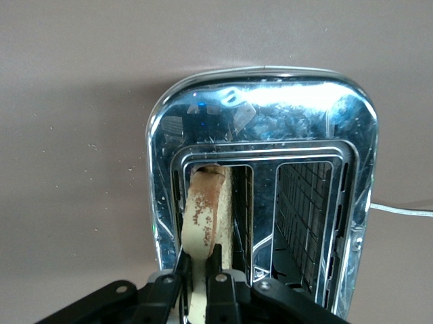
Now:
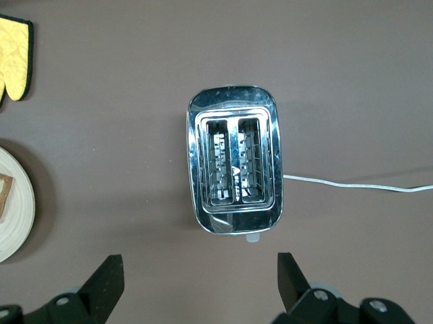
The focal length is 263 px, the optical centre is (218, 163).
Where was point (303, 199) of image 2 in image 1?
hidden
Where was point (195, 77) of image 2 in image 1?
[174, 11]
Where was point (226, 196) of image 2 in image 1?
hidden
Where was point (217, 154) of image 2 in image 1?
hidden
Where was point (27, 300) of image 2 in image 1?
out of view
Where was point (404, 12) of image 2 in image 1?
out of view
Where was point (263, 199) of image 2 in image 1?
hidden
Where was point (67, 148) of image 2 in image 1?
out of view
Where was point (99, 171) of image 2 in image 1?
[6, 182]
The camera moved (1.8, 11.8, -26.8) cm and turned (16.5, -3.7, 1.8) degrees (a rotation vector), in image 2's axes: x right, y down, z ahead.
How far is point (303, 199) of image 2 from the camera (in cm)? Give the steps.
In image 1: hidden, so can't triangulate
Depth by eye: about 61.4 cm
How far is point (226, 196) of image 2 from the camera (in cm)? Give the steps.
In image 1: hidden, so can't triangulate
Depth by eye: about 46.6 cm
